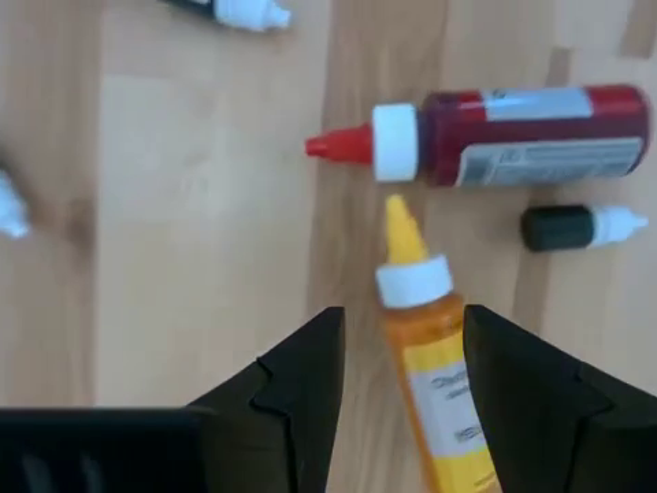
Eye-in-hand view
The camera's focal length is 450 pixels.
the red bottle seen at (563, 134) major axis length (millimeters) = 120
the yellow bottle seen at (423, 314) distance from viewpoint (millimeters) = 159
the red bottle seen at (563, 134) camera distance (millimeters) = 151
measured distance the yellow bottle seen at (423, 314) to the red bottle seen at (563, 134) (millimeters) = 78
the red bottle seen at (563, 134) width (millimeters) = 33
